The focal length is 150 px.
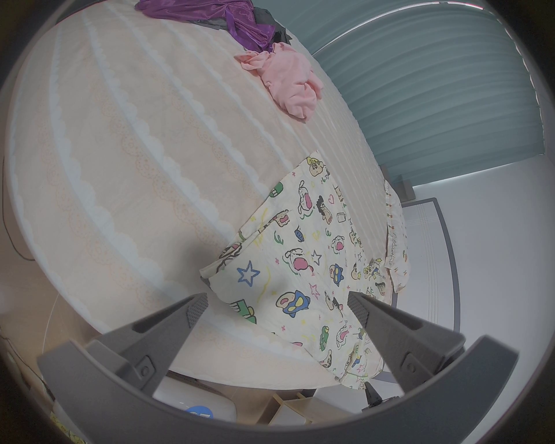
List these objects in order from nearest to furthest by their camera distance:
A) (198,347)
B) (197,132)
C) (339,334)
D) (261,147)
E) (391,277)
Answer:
(198,347) < (197,132) < (261,147) < (339,334) < (391,277)

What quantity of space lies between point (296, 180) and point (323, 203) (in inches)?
3.40

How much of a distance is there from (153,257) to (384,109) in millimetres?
1692

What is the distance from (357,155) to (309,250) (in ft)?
1.99

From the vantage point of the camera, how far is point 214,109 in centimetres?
16.4

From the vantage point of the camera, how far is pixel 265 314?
152 mm

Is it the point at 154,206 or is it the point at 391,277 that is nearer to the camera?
the point at 154,206

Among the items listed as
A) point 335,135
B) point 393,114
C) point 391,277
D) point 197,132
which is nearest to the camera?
point 197,132

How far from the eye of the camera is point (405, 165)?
1231mm

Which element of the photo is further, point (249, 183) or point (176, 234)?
point (249, 183)

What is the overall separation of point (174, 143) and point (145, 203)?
6.9 centimetres

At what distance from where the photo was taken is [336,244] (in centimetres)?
30.5

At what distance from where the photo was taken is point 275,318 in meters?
0.16

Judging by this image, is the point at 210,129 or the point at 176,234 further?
the point at 210,129

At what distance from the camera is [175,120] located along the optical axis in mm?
128

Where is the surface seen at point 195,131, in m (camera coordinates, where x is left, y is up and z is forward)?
(0.093, 0.105, 0.144)

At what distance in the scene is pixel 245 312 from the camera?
0.14m

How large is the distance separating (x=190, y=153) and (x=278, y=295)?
0.19 metres

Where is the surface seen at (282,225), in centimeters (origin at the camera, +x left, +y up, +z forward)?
(-0.9, -0.4, 20.1)

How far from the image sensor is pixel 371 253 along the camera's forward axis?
0.48 metres

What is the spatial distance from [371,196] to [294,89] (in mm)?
602

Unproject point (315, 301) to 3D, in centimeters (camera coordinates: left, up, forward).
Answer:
(-5.8, -11.8, 20.5)

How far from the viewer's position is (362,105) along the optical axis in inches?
39.75
